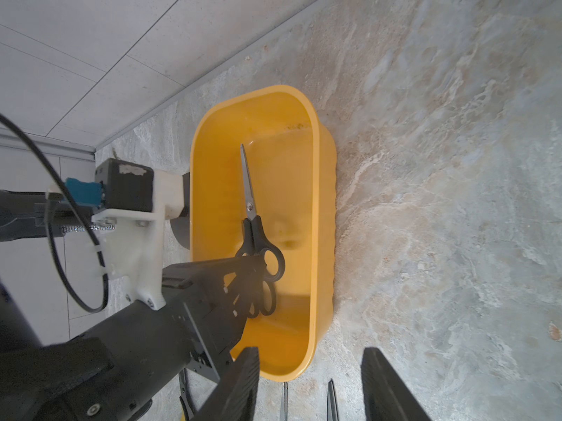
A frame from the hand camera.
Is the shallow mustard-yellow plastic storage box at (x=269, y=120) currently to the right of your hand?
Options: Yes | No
No

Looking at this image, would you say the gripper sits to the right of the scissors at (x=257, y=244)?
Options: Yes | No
Yes

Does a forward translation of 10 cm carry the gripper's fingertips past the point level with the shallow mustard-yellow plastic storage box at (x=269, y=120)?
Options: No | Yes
No

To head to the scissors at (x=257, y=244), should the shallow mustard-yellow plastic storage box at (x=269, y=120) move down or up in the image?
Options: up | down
down

